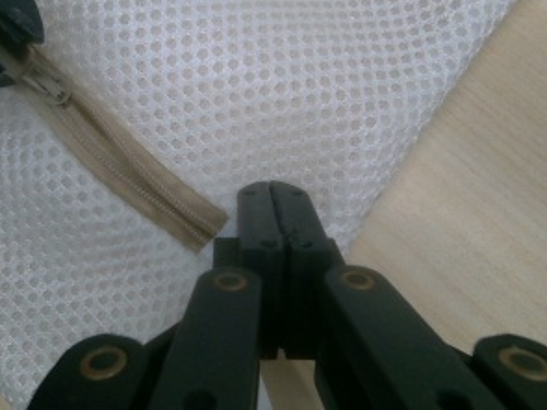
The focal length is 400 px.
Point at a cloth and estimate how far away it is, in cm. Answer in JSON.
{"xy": [273, 71], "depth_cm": 11.5}
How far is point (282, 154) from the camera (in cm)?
10.9
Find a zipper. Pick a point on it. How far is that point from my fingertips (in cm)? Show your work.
Where the fingertips would meet: at (263, 210), depth ≈ 11.2 cm
Zipper: at (104, 145), depth ≈ 11.7 cm
Forward = object depth - fingertip depth = 11.7 - 11.2 = 0.5 cm
Right of the fingertips ≈ -4.5 cm
Down from the fingertips ≈ -1.9 cm
Straight-line distance = √(forward² + right² + down²) = √(0.5² + (-4.5)² + (-1.9)²) = 4.9 cm
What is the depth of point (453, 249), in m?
0.11
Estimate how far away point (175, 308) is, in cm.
9.7
